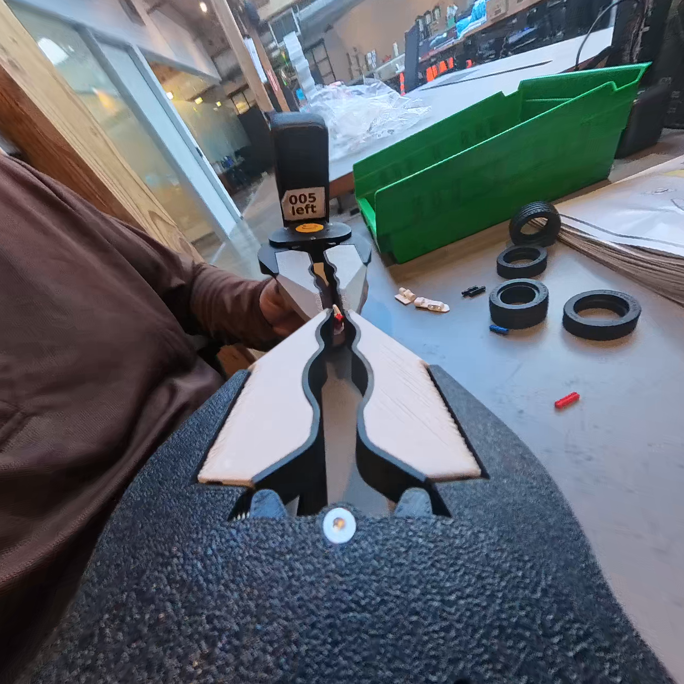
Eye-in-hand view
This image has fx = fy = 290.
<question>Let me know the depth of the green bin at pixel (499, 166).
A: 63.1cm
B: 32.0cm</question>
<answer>B</answer>
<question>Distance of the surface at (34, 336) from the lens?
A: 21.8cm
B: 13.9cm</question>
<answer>A</answer>
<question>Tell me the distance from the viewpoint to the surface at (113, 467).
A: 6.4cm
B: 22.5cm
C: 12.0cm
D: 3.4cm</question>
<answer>B</answer>
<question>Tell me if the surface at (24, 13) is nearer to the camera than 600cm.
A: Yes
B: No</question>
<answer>A</answer>
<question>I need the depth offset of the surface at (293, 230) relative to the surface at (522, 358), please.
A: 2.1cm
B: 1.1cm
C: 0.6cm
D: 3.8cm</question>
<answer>D</answer>
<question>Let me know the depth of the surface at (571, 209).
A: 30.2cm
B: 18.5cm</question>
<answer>A</answer>
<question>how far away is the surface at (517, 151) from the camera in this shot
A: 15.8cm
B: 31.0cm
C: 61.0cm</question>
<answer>B</answer>
